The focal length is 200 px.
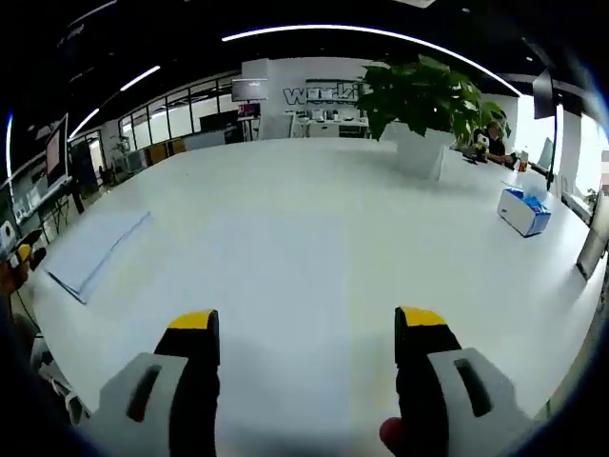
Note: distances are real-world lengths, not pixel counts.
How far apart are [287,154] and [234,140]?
462.0 centimetres

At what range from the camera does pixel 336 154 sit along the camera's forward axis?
64.1 cm

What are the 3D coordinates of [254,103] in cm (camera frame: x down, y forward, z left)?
(-188.2, 261.0, 78.3)

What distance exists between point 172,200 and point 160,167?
0.628 m

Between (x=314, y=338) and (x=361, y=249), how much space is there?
0.377 feet

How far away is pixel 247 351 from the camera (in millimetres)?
118

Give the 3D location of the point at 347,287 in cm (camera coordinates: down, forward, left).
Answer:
(5.5, 17.0, -3.8)

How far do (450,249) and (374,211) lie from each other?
12.6 cm

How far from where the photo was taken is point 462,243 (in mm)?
206

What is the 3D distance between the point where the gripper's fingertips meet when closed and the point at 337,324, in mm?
25

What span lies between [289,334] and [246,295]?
0.181 ft

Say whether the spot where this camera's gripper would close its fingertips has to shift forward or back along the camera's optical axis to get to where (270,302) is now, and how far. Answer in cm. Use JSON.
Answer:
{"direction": "forward", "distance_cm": 3.1}

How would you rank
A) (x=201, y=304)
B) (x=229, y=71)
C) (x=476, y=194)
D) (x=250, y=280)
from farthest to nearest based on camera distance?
(x=229, y=71) → (x=476, y=194) → (x=250, y=280) → (x=201, y=304)

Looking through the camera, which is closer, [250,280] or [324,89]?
[250,280]

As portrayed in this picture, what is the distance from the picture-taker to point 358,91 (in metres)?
4.173

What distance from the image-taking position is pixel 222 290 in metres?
0.169

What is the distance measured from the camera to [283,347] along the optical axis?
0.122 meters

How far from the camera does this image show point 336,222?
265mm

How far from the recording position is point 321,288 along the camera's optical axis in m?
0.170

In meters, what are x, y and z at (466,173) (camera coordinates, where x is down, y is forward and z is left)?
(-0.178, 0.508, -0.555)

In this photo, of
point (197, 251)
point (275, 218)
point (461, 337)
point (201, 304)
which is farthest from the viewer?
point (275, 218)

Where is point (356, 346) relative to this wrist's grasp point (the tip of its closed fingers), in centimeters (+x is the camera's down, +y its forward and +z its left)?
(3.0, -0.8, -2.5)

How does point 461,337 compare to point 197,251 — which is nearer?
point 461,337

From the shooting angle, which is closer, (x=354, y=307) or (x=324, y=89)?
(x=354, y=307)

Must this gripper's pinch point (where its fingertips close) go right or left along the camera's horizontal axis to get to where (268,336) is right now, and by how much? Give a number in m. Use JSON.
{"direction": "left", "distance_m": 0.038}

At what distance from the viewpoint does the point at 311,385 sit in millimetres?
97

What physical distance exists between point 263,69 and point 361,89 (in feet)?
8.418
